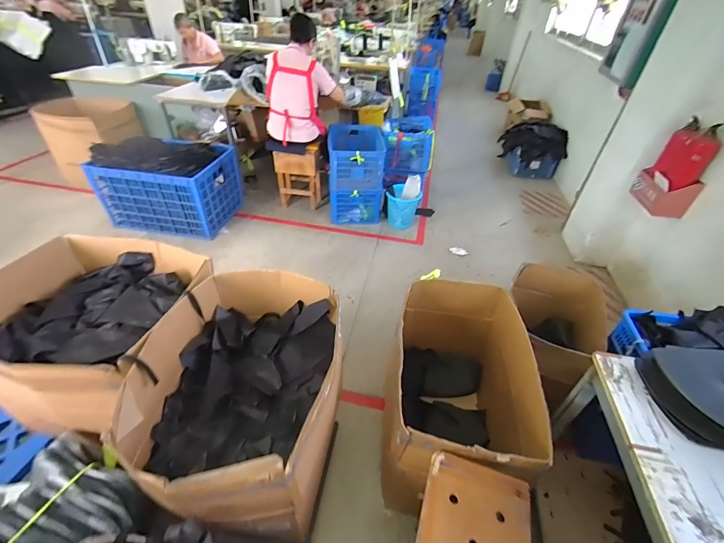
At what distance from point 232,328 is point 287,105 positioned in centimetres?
159.1

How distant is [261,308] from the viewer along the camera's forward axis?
4.309ft

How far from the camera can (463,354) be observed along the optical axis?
1591 mm

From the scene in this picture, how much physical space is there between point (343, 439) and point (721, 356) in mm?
1187

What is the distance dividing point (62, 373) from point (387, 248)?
182.3 centimetres

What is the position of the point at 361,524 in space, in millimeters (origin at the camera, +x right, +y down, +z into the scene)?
(-1, 899, 1192)

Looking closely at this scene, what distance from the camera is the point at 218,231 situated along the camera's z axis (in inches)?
98.07

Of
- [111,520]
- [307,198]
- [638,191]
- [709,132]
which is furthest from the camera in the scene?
[307,198]

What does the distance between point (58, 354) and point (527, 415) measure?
1512 millimetres

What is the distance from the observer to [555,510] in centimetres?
112.9

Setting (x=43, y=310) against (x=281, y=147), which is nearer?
(x=43, y=310)

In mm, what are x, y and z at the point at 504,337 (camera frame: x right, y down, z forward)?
(573, 267, 1352)

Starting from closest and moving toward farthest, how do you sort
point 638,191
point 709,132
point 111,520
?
point 111,520, point 709,132, point 638,191

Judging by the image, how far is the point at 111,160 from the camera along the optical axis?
212.2cm

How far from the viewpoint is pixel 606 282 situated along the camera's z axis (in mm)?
2350

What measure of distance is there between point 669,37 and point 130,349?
2596mm

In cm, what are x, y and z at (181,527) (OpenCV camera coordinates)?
(-38.5, 54.4, 71.5)

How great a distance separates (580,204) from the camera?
225.2 cm

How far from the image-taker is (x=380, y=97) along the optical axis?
2.529 m

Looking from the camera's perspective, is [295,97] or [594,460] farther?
[295,97]

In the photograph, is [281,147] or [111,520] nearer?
[111,520]

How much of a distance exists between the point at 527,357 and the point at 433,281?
17.99 inches

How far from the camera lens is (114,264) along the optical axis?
1.294 m
